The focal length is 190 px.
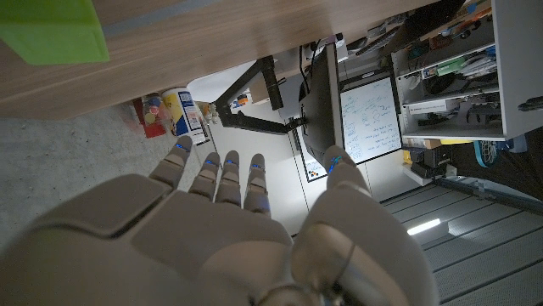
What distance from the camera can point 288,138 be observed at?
2241 mm

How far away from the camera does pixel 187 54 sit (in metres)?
0.342

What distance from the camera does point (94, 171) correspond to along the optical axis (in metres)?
0.508

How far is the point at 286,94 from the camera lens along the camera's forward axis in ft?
4.596

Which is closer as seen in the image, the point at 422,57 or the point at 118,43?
the point at 118,43

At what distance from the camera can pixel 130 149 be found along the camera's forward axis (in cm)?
67.8

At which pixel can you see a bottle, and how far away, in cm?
[183, 110], 72.7 cm

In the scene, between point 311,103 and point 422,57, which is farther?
point 422,57

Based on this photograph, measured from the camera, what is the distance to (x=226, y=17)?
0.894 feet

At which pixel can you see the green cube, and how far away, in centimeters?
[52,31], 13.3 centimeters

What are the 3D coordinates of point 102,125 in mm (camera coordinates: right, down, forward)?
(-510, -91, 579)

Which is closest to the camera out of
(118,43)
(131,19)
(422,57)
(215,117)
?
(131,19)

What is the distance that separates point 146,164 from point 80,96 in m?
0.432

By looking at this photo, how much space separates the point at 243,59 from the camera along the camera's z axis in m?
0.455

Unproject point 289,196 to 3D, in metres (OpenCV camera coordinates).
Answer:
(0.274, 0.452, 2.347)

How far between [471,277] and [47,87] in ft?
7.228

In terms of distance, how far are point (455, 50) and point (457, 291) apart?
1733 millimetres

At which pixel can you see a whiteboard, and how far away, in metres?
(372, 119), 2.032 metres

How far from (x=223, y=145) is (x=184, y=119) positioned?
1.465 m

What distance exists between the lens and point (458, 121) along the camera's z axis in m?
1.703
